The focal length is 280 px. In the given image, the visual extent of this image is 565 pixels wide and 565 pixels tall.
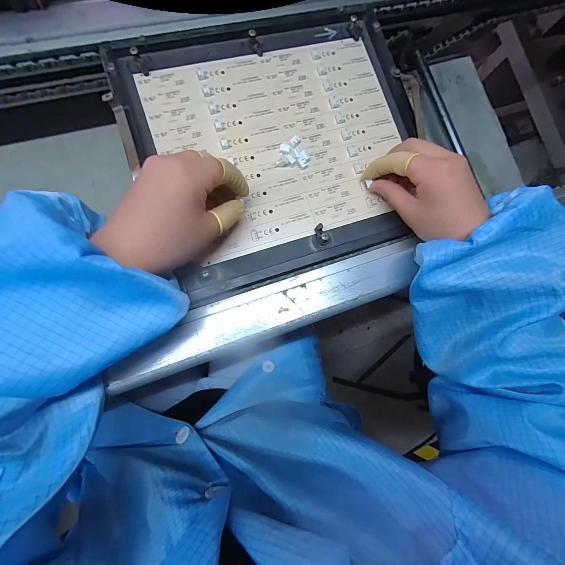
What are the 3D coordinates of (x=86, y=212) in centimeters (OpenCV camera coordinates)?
(-14.7, -5.3, 20.7)

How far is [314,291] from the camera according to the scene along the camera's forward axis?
0.266m

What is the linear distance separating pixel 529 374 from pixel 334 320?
2.646 ft

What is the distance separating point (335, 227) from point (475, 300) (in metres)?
0.148

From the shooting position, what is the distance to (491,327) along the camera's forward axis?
0.848 ft

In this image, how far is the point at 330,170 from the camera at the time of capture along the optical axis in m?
0.297

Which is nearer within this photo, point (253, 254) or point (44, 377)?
point (44, 377)

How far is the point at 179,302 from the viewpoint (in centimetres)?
18.9

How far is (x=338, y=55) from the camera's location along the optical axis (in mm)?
314

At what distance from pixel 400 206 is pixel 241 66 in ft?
0.744

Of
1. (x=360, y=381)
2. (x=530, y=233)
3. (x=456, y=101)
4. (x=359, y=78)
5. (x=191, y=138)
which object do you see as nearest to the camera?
(x=530, y=233)

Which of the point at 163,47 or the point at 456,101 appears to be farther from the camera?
the point at 456,101

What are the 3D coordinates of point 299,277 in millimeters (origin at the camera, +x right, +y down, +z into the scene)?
(17, -5, 273)

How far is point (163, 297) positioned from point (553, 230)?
30.7 cm

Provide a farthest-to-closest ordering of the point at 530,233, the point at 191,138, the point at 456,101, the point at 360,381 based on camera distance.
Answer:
the point at 360,381, the point at 456,101, the point at 191,138, the point at 530,233

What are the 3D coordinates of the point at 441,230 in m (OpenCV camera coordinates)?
(0.145, -0.048, 0.251)

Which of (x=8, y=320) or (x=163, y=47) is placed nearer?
(x=8, y=320)

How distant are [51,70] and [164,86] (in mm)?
113

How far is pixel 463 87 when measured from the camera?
463mm

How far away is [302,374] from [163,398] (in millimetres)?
222

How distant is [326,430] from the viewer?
0.285 m

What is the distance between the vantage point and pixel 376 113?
313 mm

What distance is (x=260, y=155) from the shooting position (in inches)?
11.34
